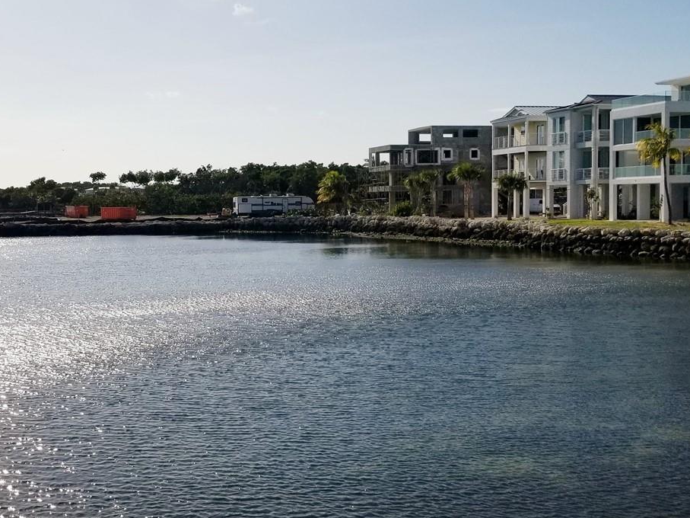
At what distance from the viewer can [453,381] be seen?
21.0 metres

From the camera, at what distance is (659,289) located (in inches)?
1652

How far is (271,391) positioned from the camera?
19.8 m

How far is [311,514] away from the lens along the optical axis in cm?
1163

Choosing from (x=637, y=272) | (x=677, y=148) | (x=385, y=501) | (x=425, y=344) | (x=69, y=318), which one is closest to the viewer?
(x=385, y=501)

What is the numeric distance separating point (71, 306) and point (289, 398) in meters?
22.6

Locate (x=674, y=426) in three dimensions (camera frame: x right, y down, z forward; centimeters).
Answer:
(512, 262, 1652)

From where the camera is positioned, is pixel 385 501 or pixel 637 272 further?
pixel 637 272

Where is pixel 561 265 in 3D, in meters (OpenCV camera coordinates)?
(12.01, 0.38, 58.77)

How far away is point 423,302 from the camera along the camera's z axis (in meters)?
38.9

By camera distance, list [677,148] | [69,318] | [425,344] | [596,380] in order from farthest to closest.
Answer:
[677,148] → [69,318] → [425,344] → [596,380]

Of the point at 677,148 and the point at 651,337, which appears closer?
the point at 651,337

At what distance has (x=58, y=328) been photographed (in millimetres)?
31824

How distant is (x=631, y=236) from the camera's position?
64.9 m

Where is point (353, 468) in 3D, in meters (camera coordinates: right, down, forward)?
(0.11, 2.76, 13.75)

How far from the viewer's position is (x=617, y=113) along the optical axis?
77317mm

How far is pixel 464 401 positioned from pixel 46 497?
28.1 feet

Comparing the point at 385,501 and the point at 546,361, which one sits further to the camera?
the point at 546,361

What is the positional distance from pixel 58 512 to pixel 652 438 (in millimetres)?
8727

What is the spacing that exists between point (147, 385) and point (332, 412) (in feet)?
15.6

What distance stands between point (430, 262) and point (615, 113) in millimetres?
22202

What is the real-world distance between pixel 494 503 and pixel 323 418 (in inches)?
219

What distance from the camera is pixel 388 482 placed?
42.6 ft
